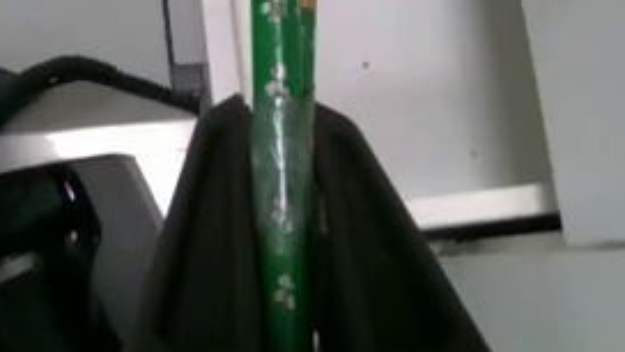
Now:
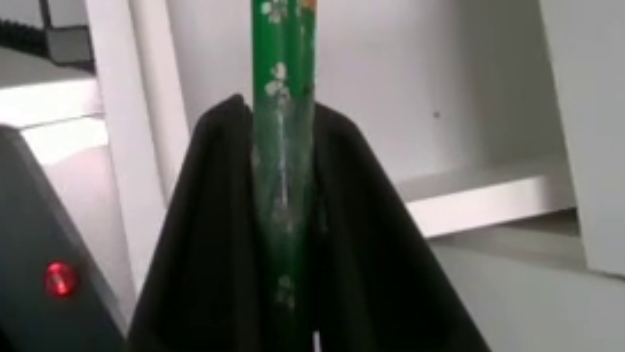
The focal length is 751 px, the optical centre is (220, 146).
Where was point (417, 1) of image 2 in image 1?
[460, 64]
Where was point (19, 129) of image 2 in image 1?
[134, 157]
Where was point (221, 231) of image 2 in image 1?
on the gripper
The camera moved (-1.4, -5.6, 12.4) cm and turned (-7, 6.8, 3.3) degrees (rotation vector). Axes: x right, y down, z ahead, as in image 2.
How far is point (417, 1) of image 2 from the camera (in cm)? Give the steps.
Match in image 1: (460, 64)
Lens distortion: small
Corrected for the turn = (460, 64) rotated by (7, -6.8, -3.3) degrees = (361, -38)
Disparity in x = 361 - 417 = -56 px
Pixels from centre = 361 - 220 = 141 px
Depth = (focal length * move right - pixels from centre * move ahead) / disparity = (751 * (-1.4) - 141 * 12.4) / (-56) = (-1051.4 - 1748.4) / (-56) = -2799.8 / (-56) = 50.0 cm
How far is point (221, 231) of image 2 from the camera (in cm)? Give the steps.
Match in image 1: it moves with the camera, so can't triangulate
Estimated depth ~ 10.2 cm
